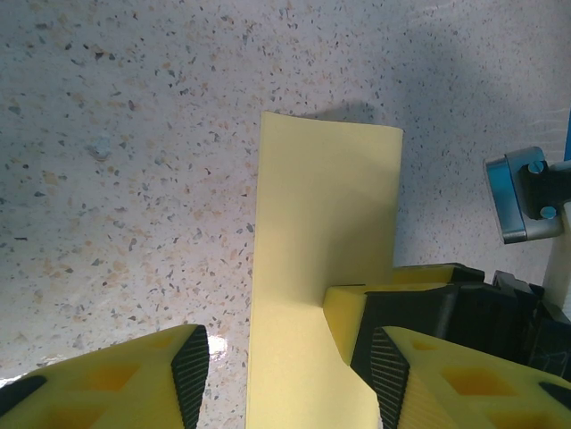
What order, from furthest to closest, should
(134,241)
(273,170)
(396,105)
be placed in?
(396,105)
(273,170)
(134,241)

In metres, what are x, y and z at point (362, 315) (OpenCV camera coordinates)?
(0.035, 0.046, 0.157)

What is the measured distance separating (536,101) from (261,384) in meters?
0.466

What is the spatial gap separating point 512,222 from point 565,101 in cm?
51.0

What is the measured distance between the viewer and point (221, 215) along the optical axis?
0.157 metres

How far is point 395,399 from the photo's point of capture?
0.246 ft

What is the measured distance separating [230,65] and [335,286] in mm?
123

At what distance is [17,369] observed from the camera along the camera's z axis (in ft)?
0.372

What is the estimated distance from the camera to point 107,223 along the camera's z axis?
0.416 ft

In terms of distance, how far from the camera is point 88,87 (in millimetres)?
119

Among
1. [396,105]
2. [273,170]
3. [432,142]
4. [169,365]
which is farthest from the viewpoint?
[432,142]

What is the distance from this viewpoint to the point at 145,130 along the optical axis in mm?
132

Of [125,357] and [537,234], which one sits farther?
[537,234]

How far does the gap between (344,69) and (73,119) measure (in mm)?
144

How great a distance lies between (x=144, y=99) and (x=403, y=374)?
12.4 cm

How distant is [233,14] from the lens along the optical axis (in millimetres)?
151

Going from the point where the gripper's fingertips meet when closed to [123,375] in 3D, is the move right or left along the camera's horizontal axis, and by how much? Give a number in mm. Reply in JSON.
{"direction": "left", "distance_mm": 35}

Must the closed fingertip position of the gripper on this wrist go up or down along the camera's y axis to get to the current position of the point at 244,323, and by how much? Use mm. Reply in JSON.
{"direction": "down", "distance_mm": 19}

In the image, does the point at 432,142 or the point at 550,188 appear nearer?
the point at 550,188

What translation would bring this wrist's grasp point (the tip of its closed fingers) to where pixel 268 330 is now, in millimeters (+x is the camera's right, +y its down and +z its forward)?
(-10, 26, 88)

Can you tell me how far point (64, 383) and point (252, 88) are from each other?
13.5 cm

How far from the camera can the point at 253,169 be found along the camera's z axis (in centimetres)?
16.6

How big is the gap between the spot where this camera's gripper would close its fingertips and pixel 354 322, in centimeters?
7.4

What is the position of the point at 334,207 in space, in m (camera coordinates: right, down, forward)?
(0.027, -0.004, 0.197)

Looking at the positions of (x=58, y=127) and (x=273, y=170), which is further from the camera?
(x=273, y=170)

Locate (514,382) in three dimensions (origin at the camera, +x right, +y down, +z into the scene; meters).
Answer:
(0.042, 0.031, 0.062)

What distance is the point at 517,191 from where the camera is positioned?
148mm
